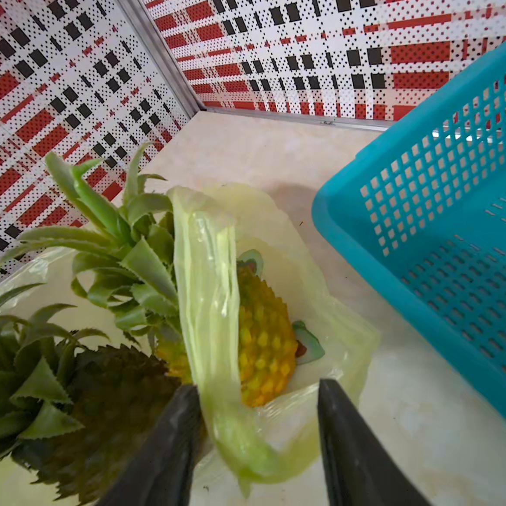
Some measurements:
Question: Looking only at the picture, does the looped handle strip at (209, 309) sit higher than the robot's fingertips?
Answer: Yes.

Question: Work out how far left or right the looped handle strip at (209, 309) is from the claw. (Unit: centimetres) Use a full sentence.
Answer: For the fingers to line up with the looped handle strip at (209, 309), the hand should shift 1.8 cm left.

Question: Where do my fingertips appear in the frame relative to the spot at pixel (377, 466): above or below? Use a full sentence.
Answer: In the frame, the fingertips are above the spot at pixel (377, 466).

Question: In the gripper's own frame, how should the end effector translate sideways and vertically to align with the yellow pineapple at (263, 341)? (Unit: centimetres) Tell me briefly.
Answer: Move the gripper 0.5 cm right and 6.4 cm down.

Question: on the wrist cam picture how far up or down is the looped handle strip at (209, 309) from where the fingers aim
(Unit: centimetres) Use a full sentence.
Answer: Measured in the wrist cam image, the looped handle strip at (209, 309)'s vertical distance from the end effector's aim line is 1.6 cm up.

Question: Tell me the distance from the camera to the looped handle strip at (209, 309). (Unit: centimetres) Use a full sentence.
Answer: The looped handle strip at (209, 309) has a depth from the camera of 11.2 cm.

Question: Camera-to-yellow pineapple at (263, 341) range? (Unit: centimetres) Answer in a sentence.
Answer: The distance between the camera and the yellow pineapple at (263, 341) comes out to 20.7 cm.

